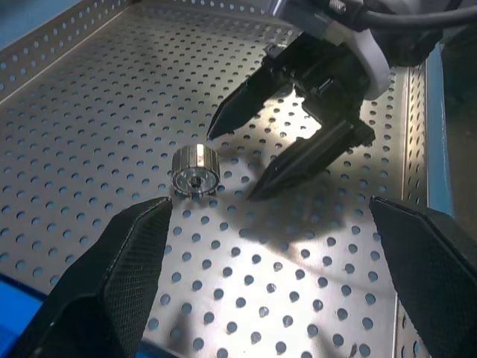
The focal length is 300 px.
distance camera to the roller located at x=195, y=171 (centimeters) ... 21
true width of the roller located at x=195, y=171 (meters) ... 0.03
